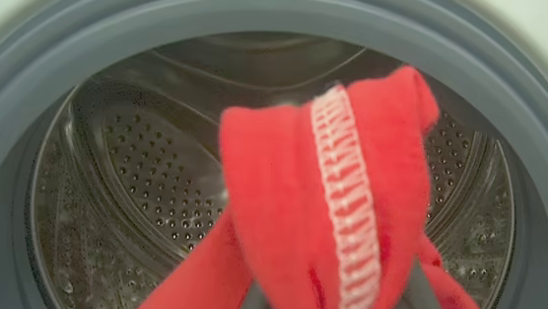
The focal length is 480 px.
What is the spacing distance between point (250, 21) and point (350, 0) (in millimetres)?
39

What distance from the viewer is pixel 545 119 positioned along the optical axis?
18.9cm

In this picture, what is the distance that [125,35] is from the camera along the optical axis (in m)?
0.193

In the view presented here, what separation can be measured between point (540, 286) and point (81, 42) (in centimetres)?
25.2

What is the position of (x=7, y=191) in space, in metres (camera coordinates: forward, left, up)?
(0.235, 0.121, -0.017)

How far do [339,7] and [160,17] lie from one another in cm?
6.8

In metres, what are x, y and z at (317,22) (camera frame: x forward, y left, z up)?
(0.184, -0.017, 0.051)

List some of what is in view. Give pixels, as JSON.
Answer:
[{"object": "red garment", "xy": [298, 185]}]

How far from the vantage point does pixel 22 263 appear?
0.885 ft

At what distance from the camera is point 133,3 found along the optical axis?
0.624 ft

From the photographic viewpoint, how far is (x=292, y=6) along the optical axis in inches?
7.12

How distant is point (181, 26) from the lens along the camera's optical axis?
189mm

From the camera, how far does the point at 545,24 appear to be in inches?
6.87

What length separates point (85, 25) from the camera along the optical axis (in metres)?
0.195
